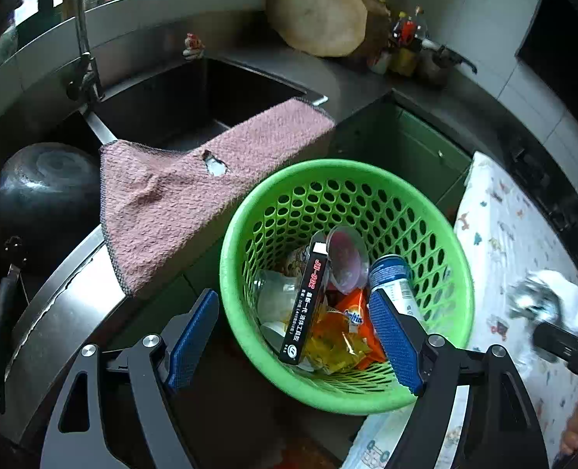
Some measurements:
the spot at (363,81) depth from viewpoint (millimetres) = 526
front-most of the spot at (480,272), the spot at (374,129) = spot at (480,272)
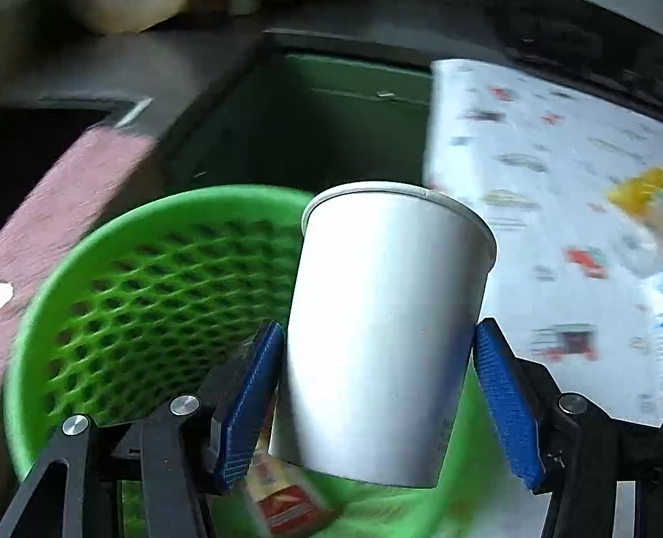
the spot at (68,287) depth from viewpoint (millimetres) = 221
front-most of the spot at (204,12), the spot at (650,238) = spot at (650,238)
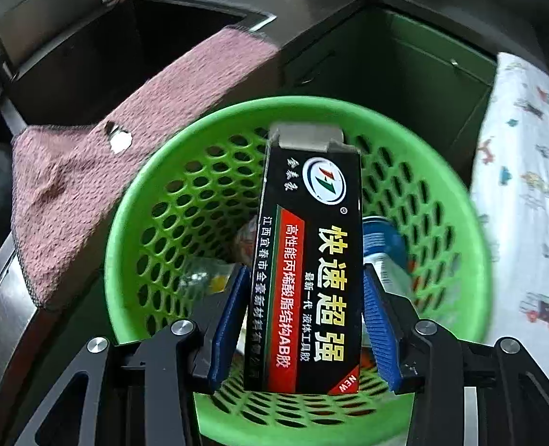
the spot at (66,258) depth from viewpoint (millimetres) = 203
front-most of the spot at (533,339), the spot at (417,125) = spot at (533,339)
